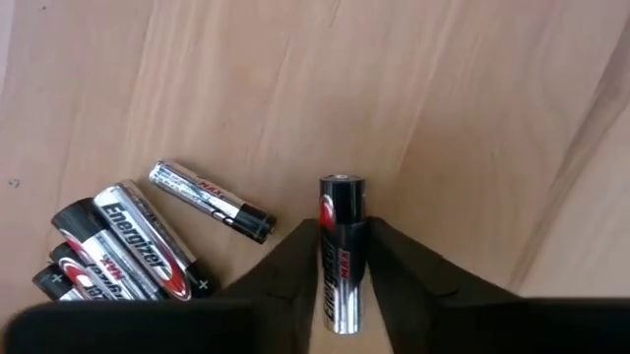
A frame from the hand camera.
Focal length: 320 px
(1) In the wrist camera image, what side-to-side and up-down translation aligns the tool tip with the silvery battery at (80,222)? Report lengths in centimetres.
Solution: 8.3 cm left / 1.0 cm up
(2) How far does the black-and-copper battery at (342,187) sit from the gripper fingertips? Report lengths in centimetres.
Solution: 2.6 cm
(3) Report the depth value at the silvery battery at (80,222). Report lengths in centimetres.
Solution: 9.7 cm
